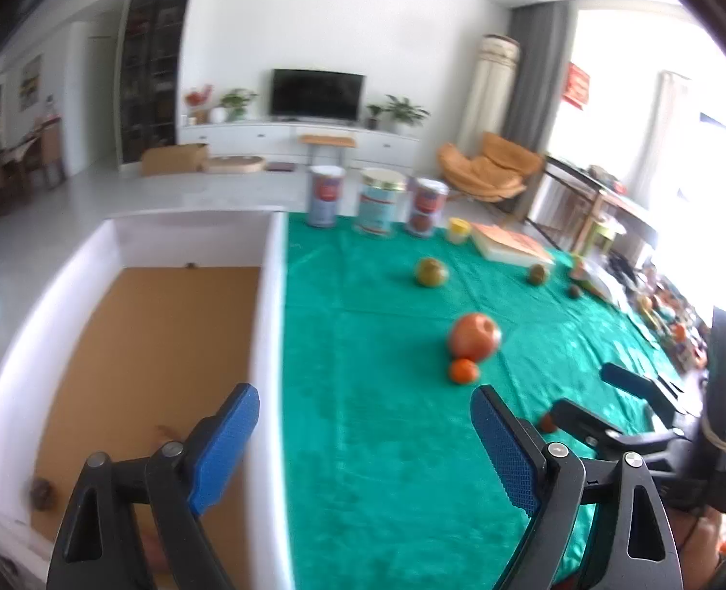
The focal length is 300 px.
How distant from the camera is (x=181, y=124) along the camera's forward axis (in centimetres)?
219.4

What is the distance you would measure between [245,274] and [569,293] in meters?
0.676

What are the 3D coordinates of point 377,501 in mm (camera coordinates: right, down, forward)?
(13, 187, 225)

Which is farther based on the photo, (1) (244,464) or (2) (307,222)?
(2) (307,222)

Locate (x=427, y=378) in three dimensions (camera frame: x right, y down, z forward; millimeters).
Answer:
(78, 101, 348)

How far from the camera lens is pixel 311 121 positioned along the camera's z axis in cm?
252.9

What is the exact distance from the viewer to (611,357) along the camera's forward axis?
0.431 meters

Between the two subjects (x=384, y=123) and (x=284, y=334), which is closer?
(x=284, y=334)

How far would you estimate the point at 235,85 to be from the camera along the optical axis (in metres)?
2.185

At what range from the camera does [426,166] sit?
113.42 inches

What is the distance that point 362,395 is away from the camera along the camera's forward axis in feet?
1.036

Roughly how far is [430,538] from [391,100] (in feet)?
10.198

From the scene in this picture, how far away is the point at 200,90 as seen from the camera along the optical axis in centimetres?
212.4

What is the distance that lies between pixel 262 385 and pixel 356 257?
0.362 metres

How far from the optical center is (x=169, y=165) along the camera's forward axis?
2.118 meters

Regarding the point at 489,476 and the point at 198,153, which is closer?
the point at 489,476

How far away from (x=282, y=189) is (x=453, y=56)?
219.7cm

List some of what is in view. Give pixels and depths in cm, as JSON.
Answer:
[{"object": "box", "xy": [268, 324], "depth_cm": 23.8}]
